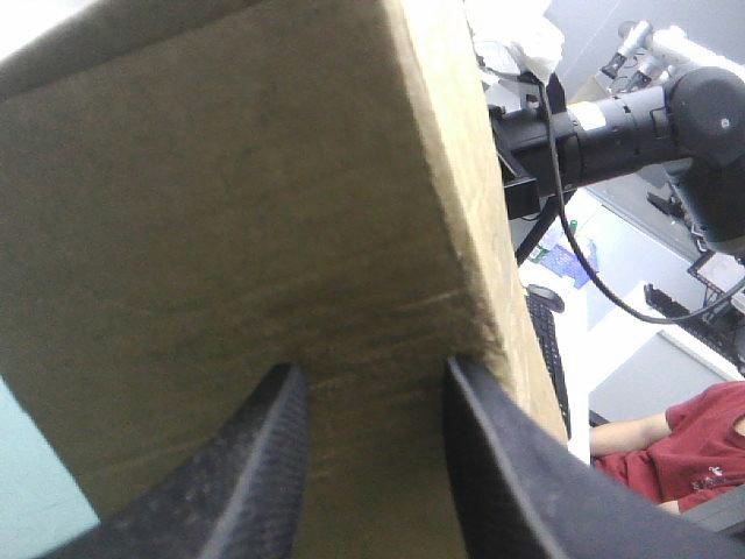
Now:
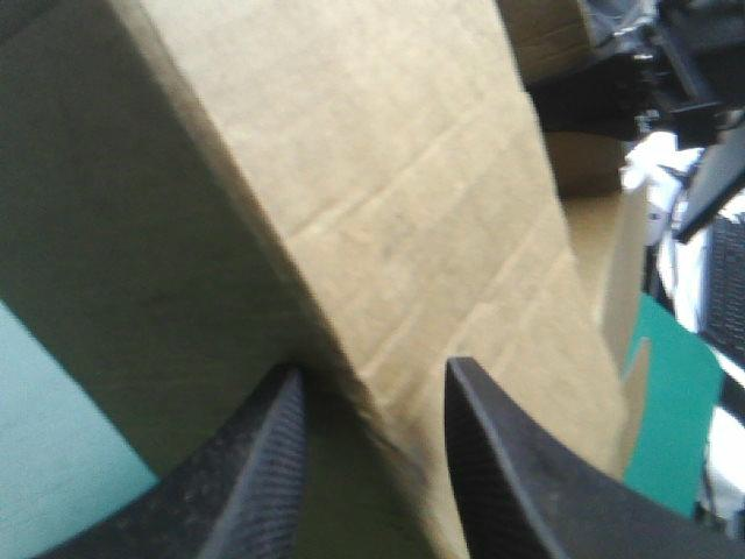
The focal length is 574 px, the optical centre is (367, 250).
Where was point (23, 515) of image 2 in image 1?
out of view
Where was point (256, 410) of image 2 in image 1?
on the gripper
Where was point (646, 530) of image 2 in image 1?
on the gripper
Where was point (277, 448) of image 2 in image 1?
on the gripper
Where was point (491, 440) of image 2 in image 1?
on the gripper
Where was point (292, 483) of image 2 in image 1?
on the gripper
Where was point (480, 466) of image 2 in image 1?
on the gripper
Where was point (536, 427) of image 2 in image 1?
on the gripper
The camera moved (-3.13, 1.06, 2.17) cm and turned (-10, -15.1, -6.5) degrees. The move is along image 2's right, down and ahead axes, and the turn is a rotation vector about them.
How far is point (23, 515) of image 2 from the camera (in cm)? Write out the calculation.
Match in image 1: out of view, so can't triangulate
Estimated depth ≈ 36.5 cm
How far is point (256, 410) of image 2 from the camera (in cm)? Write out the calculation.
Match in image 1: it moves with the camera, so can't triangulate
Estimated depth ≈ 9.5 cm
